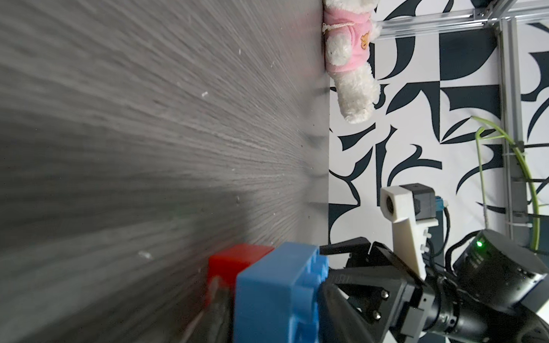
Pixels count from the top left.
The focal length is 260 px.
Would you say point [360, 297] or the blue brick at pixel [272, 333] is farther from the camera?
point [360, 297]
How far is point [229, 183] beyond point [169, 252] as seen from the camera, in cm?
3.9
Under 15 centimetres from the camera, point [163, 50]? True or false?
True.
